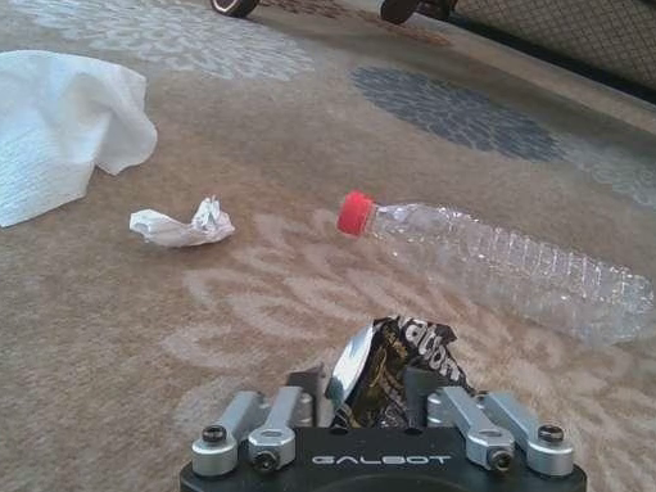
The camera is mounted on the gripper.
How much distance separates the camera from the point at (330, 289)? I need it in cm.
Approx. 35.1 cm.

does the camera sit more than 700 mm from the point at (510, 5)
Yep.

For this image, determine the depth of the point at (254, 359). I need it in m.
Approx. 0.279 m.

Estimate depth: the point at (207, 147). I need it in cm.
Approx. 48.6 cm.

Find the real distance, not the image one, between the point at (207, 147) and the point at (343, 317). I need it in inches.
Approx. 9.7 in.

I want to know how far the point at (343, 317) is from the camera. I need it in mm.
Approx. 329 mm.

